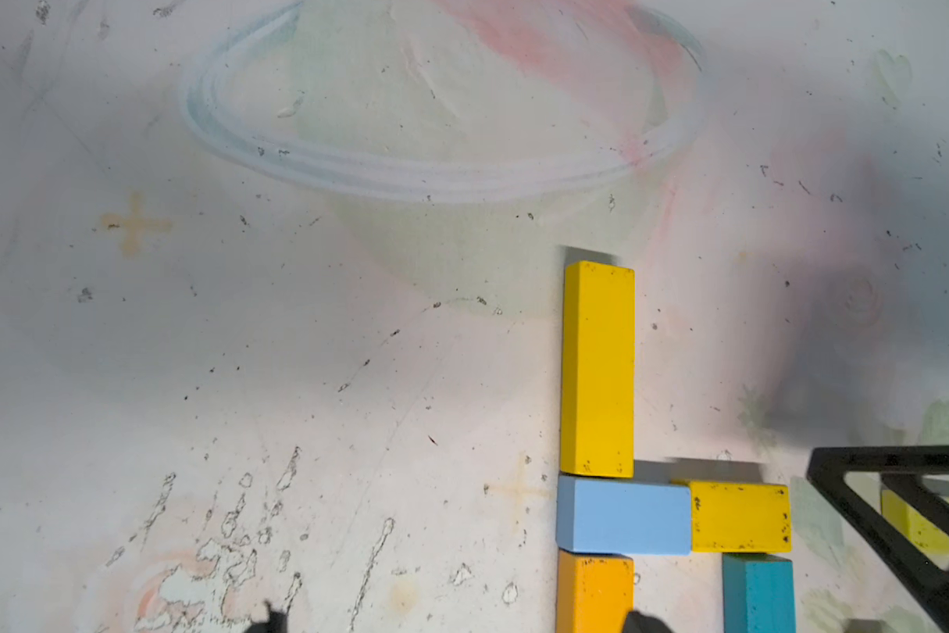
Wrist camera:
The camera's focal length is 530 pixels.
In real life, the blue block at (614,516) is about 6.2 cm long.
